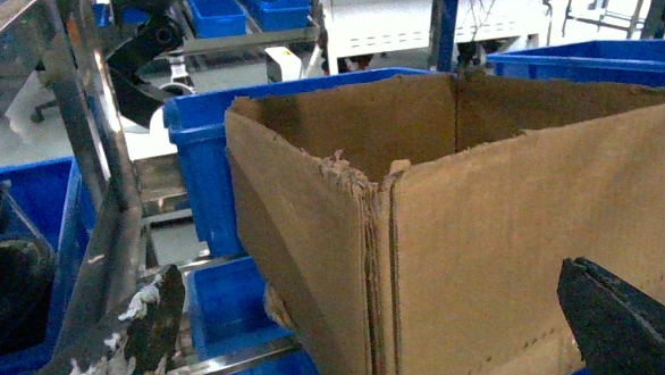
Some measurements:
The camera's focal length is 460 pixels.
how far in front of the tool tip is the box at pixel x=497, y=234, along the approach Approximately 0.133 m.
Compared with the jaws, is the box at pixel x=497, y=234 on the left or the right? Right.
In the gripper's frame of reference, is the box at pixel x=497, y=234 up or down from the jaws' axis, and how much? 0.093 m down.
